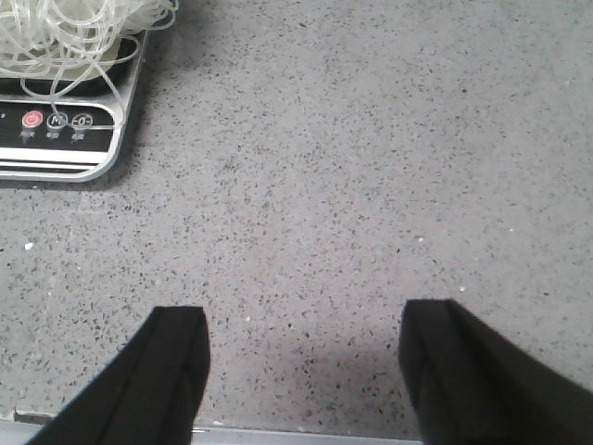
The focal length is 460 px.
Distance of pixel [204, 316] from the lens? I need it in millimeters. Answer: About 107 millimeters from the camera.
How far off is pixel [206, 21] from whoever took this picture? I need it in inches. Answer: Roughly 13.6 inches.
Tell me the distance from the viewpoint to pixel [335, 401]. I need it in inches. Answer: The camera is 8.8 inches from pixel [335, 401].
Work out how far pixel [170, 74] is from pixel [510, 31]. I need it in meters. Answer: Around 0.254 meters, point to point.
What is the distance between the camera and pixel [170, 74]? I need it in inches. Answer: 12.5 inches from the camera.
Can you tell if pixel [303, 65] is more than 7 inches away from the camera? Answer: Yes
